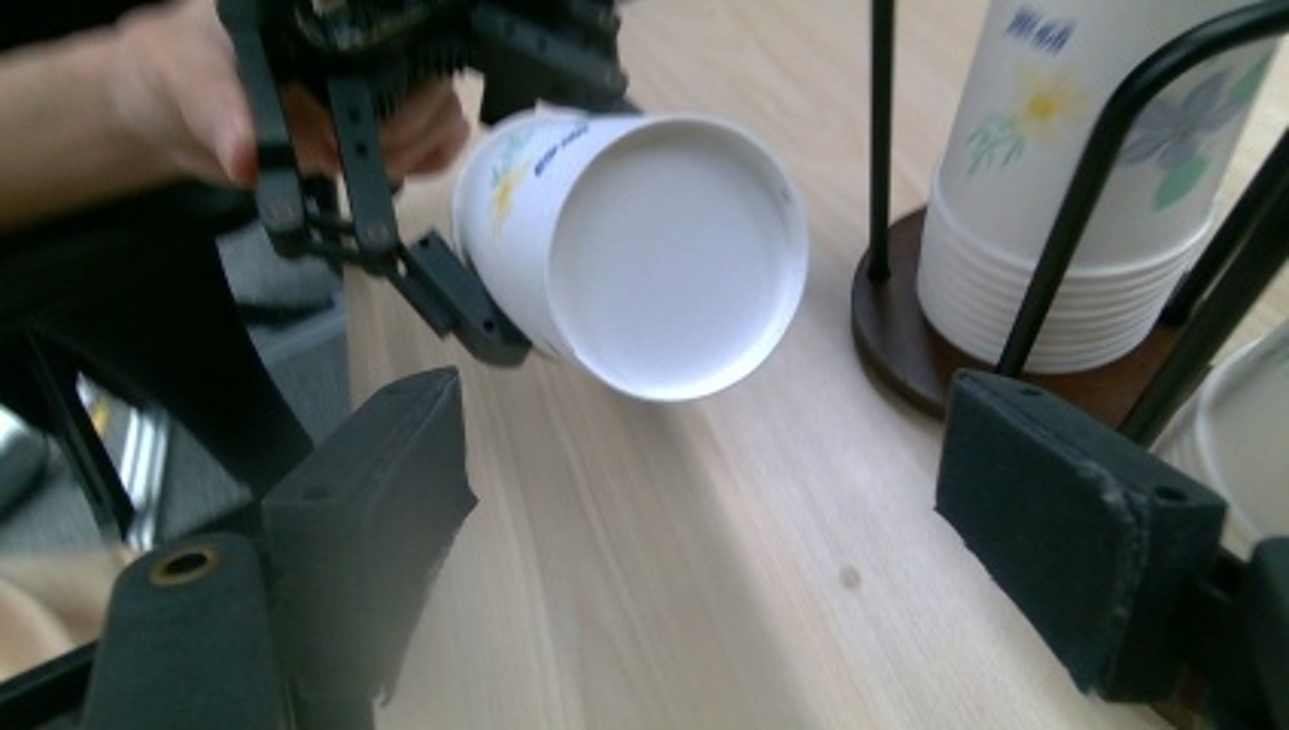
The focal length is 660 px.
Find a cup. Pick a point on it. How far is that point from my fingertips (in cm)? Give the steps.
Where the fingertips would meet: at (695, 402), depth ≈ 11.2 cm
Cup: at (627, 217), depth ≈ 11.9 cm
Forward = object depth - fingertip depth = 11.9 - 11.2 = 0.7 cm
Right of the fingertips ≈ -1.2 cm
Down from the fingertips ≈ -3.3 cm
Straight-line distance = √(forward² + right² + down²) = √(0.7² + (-1.2)² + (-3.3)²) = 3.6 cm
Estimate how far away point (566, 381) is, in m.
0.265
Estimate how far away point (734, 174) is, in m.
0.124
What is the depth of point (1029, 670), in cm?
17.2
